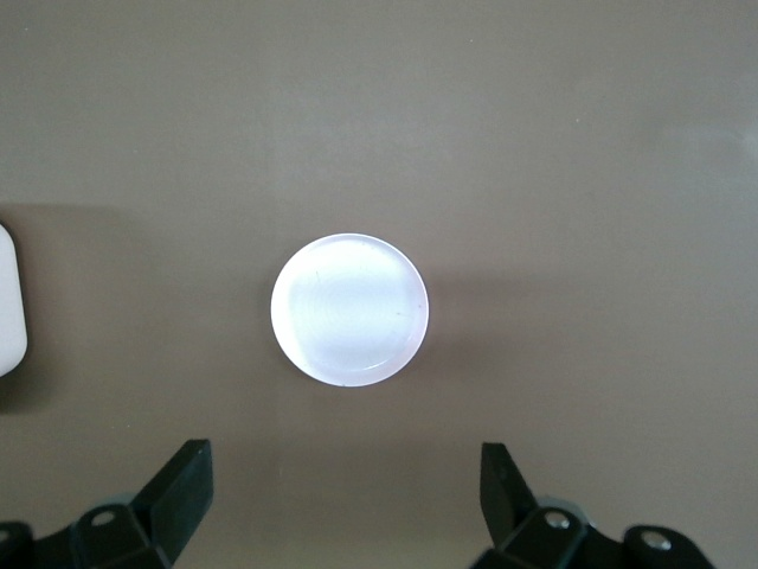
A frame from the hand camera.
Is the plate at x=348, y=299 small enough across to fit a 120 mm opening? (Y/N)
N

